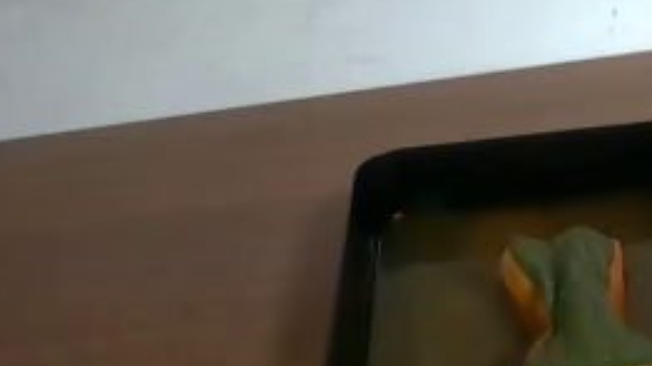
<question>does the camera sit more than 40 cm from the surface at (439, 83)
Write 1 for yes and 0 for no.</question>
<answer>1</answer>
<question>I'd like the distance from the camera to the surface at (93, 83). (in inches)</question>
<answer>approximately 25.6 in</answer>
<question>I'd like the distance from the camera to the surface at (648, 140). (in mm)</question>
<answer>approximately 410 mm</answer>
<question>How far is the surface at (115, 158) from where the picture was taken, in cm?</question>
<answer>approximately 60.7 cm</answer>
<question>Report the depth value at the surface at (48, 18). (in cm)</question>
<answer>approximately 62.6 cm</answer>
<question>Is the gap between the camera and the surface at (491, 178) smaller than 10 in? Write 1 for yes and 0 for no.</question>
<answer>0</answer>
